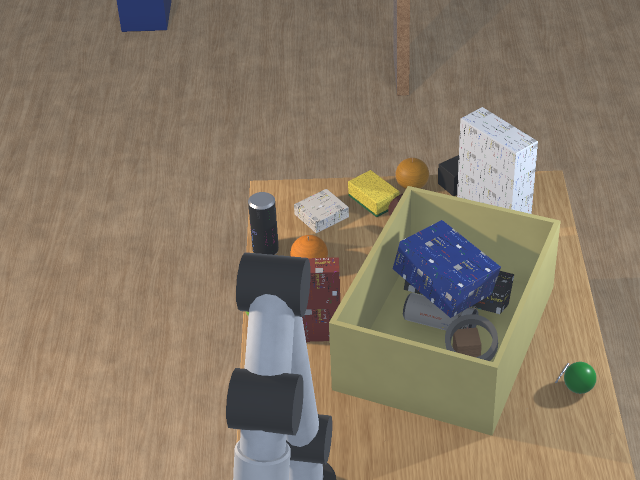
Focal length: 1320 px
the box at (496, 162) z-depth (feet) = 9
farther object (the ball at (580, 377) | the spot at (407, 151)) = spot at (407, 151)
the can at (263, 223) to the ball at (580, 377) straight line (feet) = 2
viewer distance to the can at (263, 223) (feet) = 8
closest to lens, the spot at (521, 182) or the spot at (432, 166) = spot at (521, 182)
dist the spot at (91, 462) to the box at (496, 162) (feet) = 4
